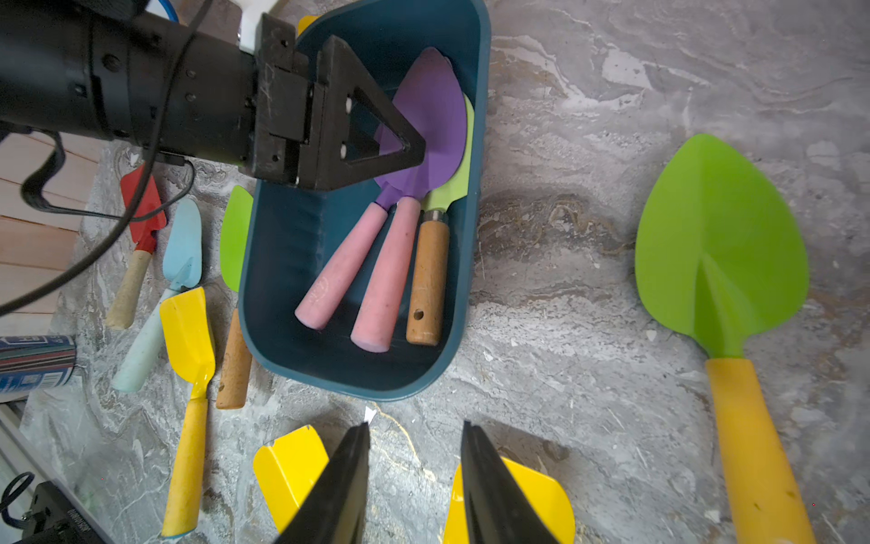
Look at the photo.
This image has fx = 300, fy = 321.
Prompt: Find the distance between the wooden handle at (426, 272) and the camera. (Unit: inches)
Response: The z-distance from the camera to the wooden handle at (426, 272) is 8.1 in.

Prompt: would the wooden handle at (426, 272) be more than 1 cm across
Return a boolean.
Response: True

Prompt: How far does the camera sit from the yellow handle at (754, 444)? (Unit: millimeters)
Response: Measured from the camera, the yellow handle at (754, 444) is 141 mm away.

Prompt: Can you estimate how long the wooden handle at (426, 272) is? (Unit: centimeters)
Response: The maximum extent of the wooden handle at (426, 272) is roughly 8.0 cm.

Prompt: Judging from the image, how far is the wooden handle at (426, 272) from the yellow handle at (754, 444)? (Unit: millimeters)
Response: The distance from the wooden handle at (426, 272) to the yellow handle at (754, 444) is 179 mm.

